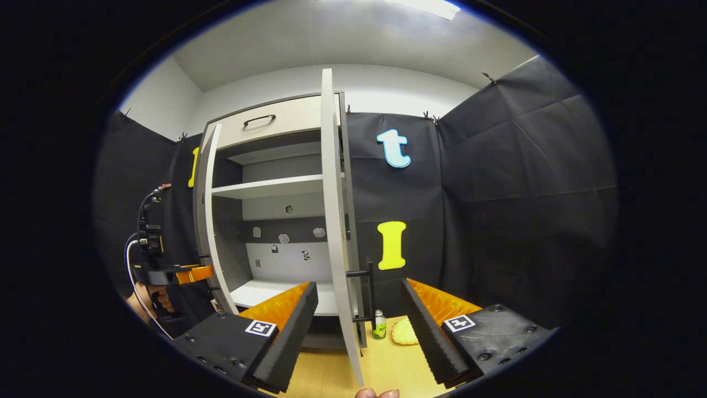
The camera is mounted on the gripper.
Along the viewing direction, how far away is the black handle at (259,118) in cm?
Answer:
42.6 centimeters
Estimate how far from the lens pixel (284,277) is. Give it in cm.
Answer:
73.2 centimeters
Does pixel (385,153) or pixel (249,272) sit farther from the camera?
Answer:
Pixel (385,153)
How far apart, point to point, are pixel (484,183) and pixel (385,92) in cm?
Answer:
101.1 centimeters
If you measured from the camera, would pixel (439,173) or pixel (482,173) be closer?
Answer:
Pixel (482,173)
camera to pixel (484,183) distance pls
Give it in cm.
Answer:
68.8 centimeters
